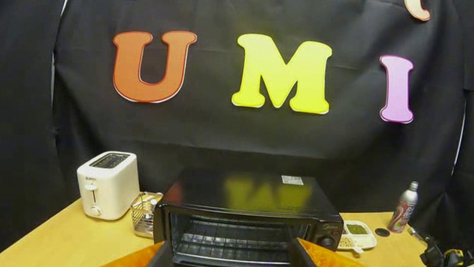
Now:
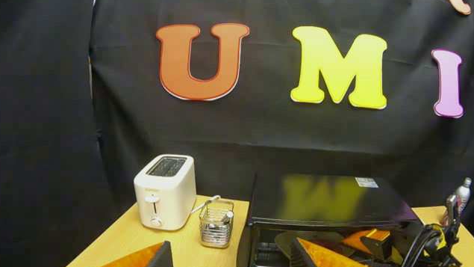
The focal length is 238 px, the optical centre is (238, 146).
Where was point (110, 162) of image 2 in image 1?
[66, 159]
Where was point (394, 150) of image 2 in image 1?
[337, 154]
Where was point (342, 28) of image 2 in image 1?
[288, 35]
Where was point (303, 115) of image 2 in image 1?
[244, 119]
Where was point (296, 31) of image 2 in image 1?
[241, 39]
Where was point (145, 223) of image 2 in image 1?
[86, 212]
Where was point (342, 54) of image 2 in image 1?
[285, 60]
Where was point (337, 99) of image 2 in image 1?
[277, 103]
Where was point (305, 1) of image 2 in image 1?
[253, 10]
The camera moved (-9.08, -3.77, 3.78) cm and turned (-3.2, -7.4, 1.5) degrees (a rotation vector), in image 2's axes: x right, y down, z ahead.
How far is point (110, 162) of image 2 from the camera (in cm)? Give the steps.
In image 1: (66, 159)
Lens distortion: too large to triangulate
Depth ~ 77.7 cm
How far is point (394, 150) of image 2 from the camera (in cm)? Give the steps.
In image 1: (337, 154)
Lens distortion: too large to triangulate
Depth ~ 68.8 cm
